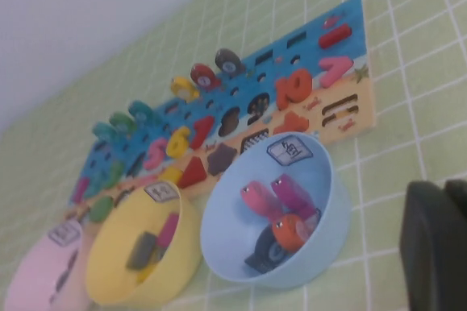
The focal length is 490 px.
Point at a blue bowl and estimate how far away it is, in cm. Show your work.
Pixel: (231, 228)
Edges: (266, 286), (287, 133)
Apparent size = √((287 − 266)² + (286 − 133)²) = 154 px
Real size ≈ 11.4 cm
Distance from the camera = focal length × real size / apparent size = 490 × 11.4 / 154 = 36.3 cm
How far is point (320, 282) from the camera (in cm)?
32.6
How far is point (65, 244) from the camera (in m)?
0.542
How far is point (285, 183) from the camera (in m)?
0.359
